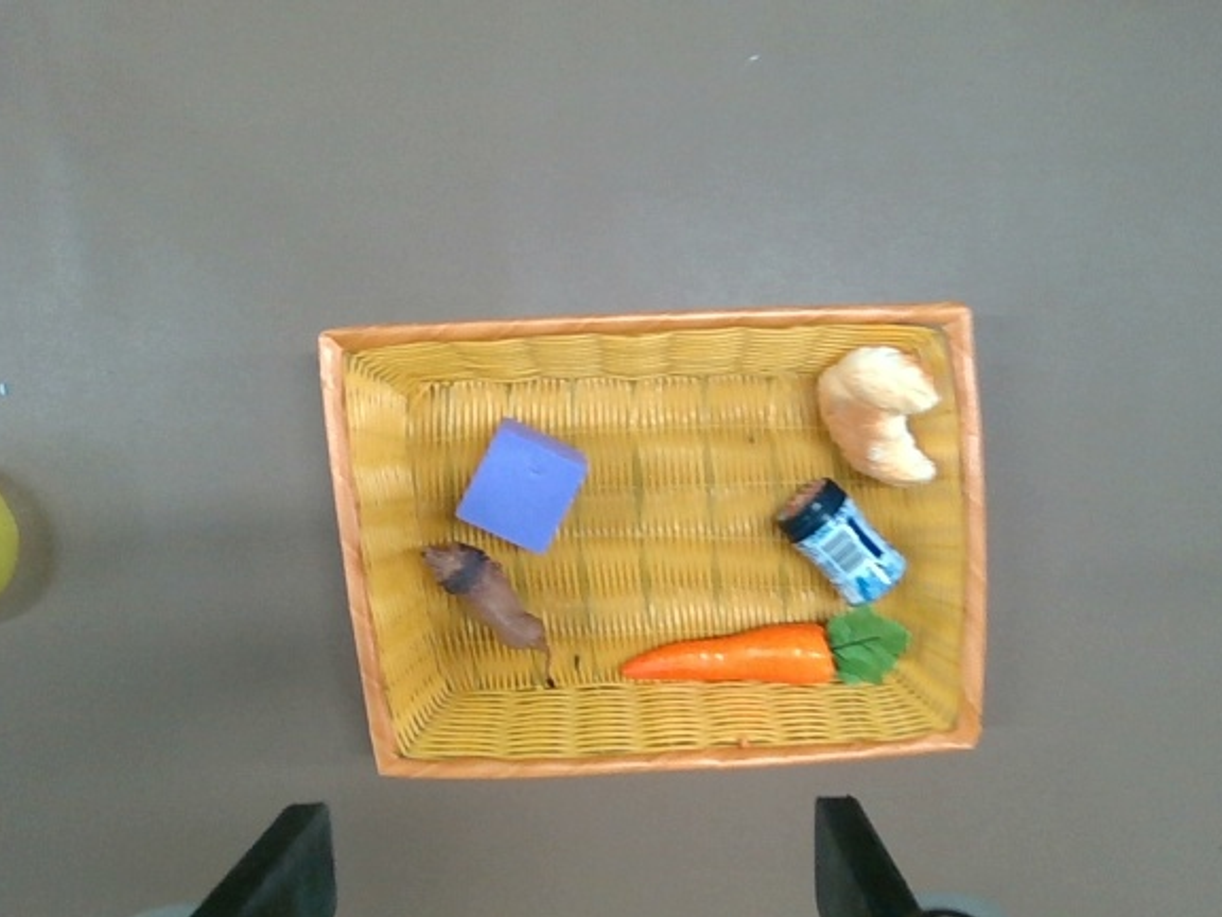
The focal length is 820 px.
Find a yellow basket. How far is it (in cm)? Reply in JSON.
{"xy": [690, 408], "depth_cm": 55.3}
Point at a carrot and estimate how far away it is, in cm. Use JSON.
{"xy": [788, 652], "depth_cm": 54.6}
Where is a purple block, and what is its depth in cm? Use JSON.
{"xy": [525, 487], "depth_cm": 49.5}
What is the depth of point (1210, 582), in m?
0.58
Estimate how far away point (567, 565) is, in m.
0.56
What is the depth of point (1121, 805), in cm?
60.5
